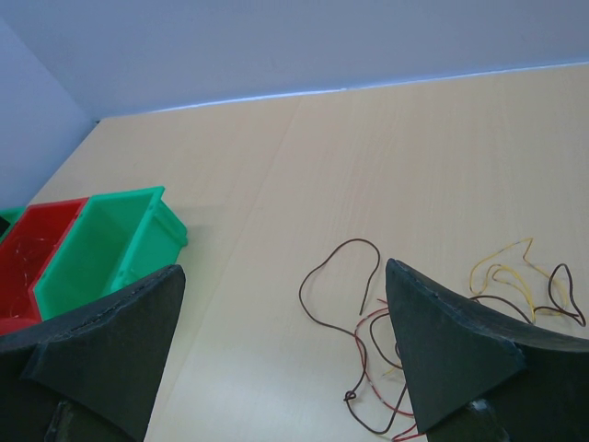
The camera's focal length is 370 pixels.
In this picture, how far from the camera is the spot at pixel (304, 388), in centimetres? Digits only.
Answer: 32.5
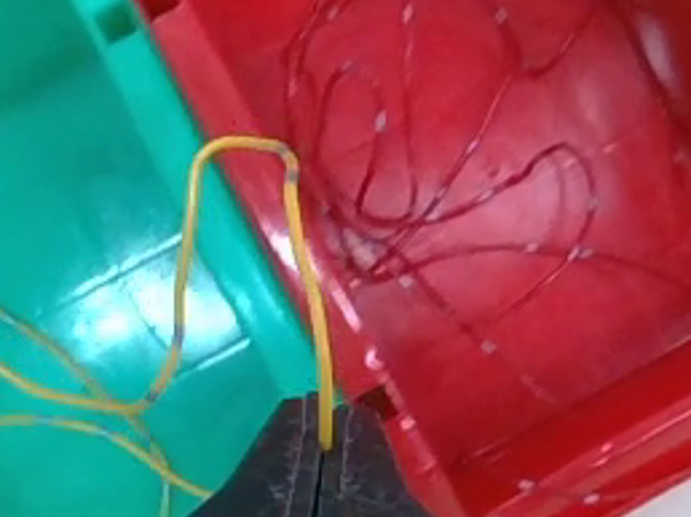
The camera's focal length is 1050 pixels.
In this picture, how far from the camera is the spot at pixel (478, 271), in centimetres? Digits only.
Answer: 27.4
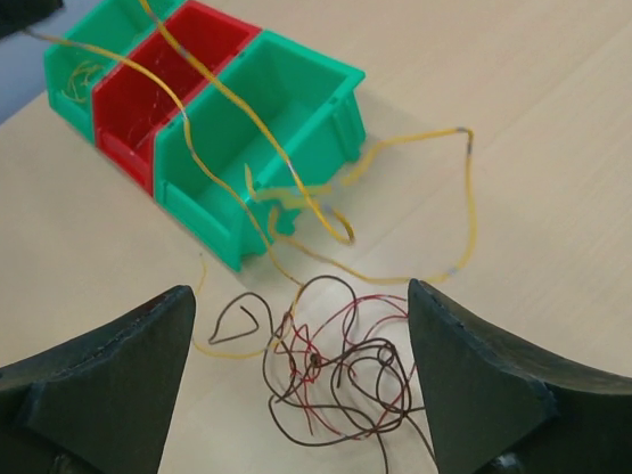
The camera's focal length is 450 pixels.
In this picture, how far from the camera is the spot at pixel (461, 62), in centimetres? Digits only.
Answer: 42.7
